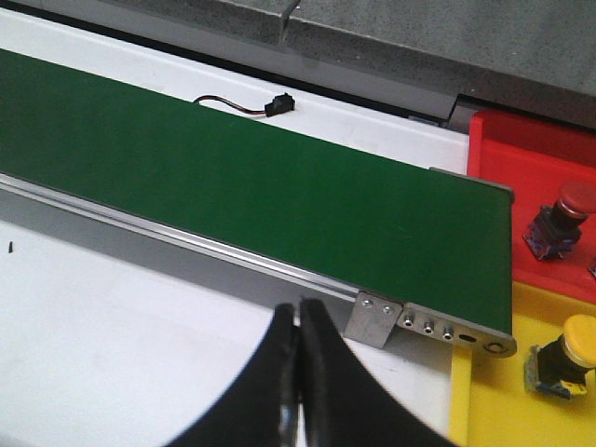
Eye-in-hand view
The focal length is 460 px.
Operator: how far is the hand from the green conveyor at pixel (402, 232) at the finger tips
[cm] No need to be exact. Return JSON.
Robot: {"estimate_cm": 27}
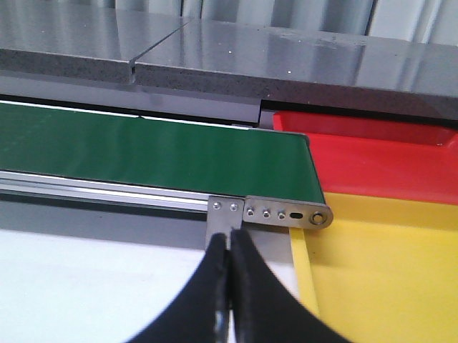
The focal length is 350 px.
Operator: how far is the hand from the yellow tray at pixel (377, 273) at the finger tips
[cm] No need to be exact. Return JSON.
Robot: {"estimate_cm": 28}
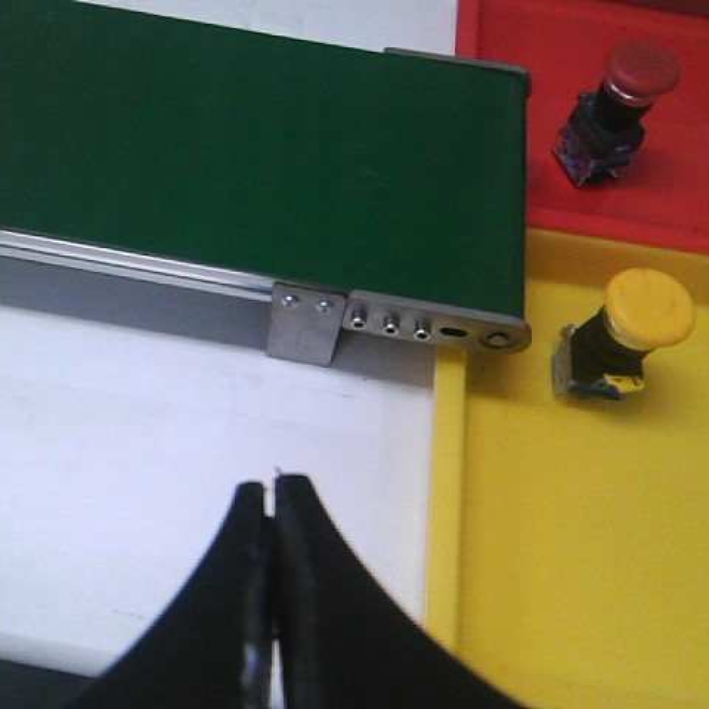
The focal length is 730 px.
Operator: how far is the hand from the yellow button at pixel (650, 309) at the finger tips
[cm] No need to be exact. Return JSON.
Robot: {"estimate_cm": 26}
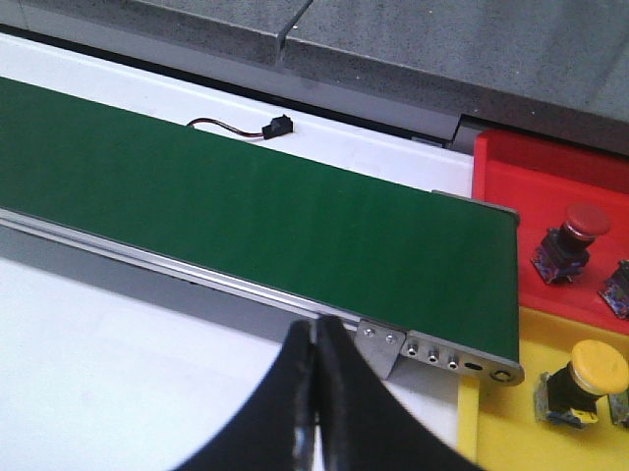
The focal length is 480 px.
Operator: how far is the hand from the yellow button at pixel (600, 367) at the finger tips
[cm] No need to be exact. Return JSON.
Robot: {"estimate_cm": 29}
